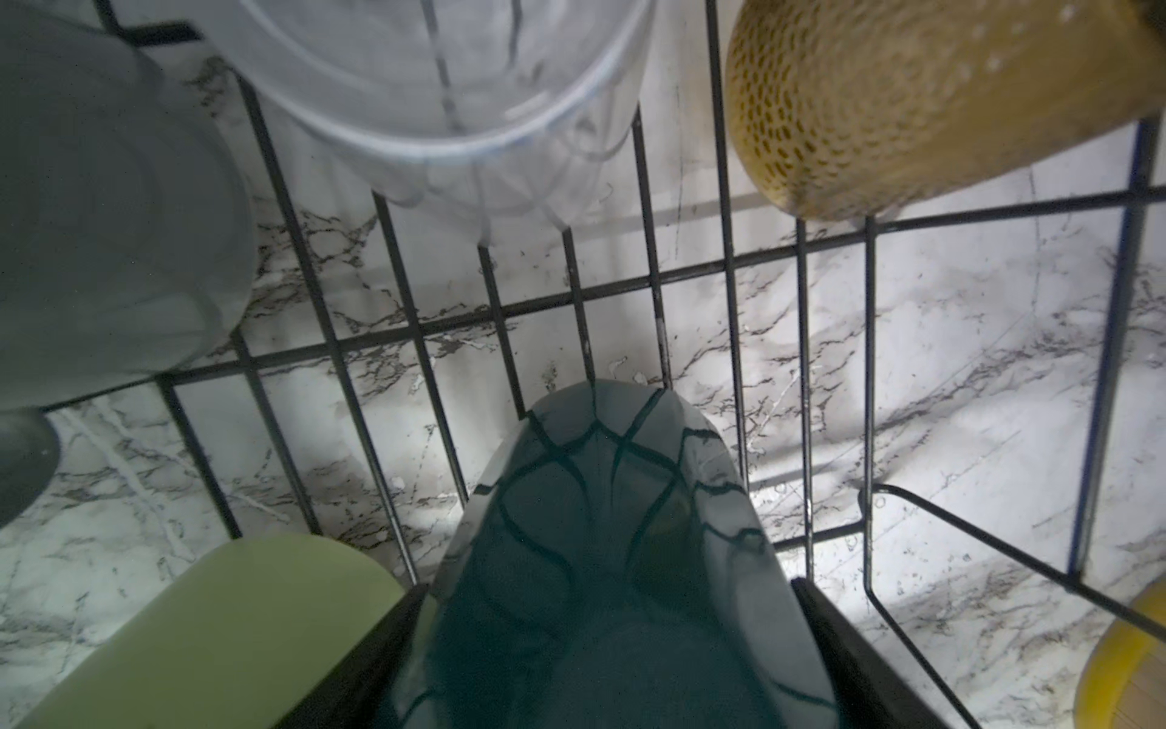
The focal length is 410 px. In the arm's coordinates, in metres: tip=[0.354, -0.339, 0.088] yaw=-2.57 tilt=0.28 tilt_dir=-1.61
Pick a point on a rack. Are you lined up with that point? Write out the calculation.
Rack: pixel (419, 327)
Spot straight below the gripper: (567, 459)
Gap right in the picture ≈ -0.050 m
Gap up in the picture ≈ 0.052 m
Picture right, in the arm's axes = (cos(yaw), sin(yaw)) = (cos(-2.57), sin(-2.57)) = (-0.841, -0.541)
Picture up, in the arm's axes = (-sin(yaw), cos(yaw)) = (0.541, -0.841)
Move = gap right × picture right + gap up × picture up = -0.050 × (-0.841, -0.541) + 0.052 × (0.541, -0.841) = (0.070, -0.017) m
New position = tip + move = (0.354, -0.339) + (0.070, -0.017) = (0.424, -0.356) m
Length of the move = √(0.070² + (-0.017)²) = 0.072 m
Lined up (within 0.02 m)? 0.072 ≥ 0.02, so no
